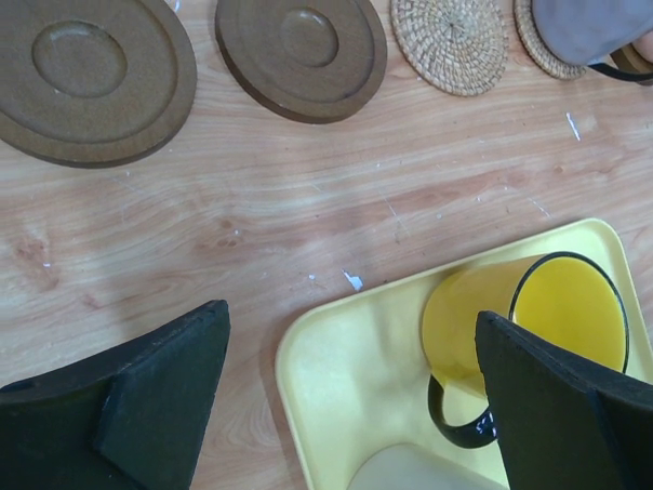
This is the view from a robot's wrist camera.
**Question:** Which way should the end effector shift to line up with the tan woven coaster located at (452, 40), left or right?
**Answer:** Right.

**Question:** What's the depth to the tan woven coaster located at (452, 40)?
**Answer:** 0.314 m.

